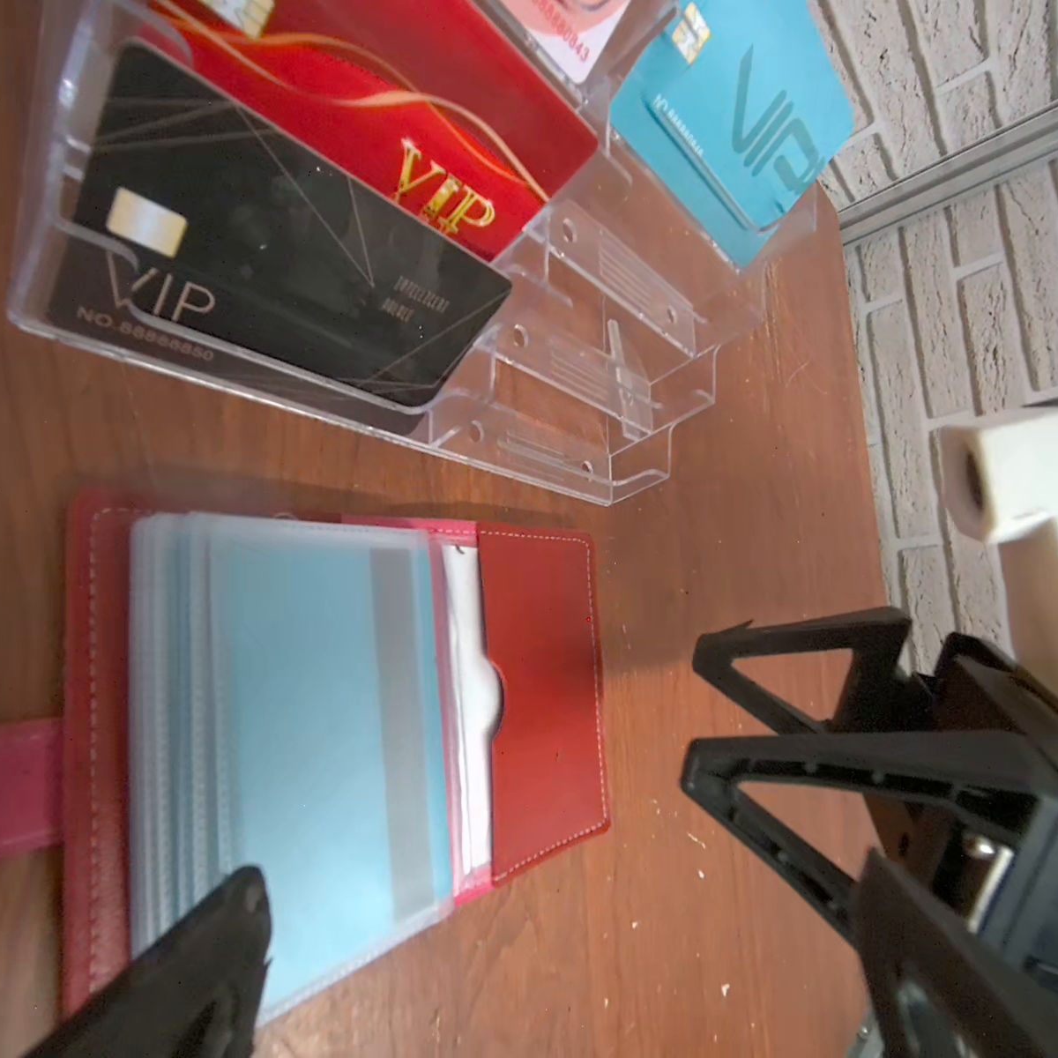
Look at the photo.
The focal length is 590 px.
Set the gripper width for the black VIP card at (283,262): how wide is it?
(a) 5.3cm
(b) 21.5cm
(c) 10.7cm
a
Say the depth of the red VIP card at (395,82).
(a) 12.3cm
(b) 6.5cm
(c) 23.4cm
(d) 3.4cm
a
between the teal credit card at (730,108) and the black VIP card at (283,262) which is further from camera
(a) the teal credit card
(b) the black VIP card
a
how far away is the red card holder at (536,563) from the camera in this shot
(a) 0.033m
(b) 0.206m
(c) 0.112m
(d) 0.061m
b
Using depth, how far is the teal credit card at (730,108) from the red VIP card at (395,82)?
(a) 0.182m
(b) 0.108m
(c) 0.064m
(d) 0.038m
b
